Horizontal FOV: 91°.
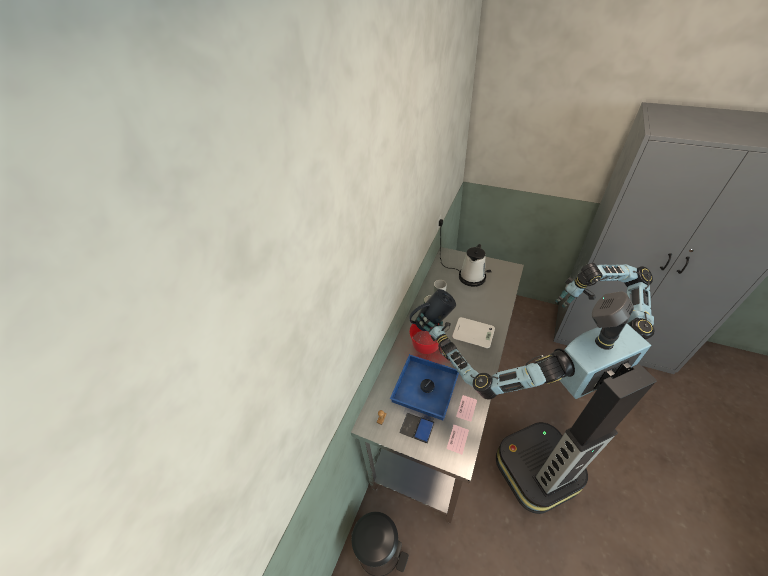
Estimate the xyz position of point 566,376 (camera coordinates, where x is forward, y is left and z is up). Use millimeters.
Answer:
(1546, -742, -360)

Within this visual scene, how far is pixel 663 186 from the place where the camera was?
6.827ft

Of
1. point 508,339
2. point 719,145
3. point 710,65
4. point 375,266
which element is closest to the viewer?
point 375,266

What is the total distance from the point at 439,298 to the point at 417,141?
75.9cm

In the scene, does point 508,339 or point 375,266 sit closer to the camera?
point 375,266

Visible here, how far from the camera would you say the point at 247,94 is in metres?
0.730

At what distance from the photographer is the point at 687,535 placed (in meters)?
2.249

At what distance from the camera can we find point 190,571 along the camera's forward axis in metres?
0.936

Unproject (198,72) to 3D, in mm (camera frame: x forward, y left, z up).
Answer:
(622, 303, 352)

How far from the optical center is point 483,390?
5.342 feet

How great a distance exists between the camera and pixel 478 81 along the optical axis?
2.501 m

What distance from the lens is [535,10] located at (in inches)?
84.21

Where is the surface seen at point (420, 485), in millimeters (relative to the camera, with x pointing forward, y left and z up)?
(2334, -224, -1212)

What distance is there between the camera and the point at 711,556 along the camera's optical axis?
85.60 inches

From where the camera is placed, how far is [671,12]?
1.934 meters

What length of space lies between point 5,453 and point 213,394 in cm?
37.4

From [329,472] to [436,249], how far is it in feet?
5.280

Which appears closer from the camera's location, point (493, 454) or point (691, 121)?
point (691, 121)

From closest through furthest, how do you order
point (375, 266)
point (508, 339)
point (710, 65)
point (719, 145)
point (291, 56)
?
point (291, 56) < point (375, 266) < point (719, 145) < point (710, 65) < point (508, 339)

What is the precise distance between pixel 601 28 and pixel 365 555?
3.078 meters

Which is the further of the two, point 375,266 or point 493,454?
point 493,454

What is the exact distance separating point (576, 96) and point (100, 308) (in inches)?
105.73

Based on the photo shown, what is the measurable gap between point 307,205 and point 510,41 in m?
2.027
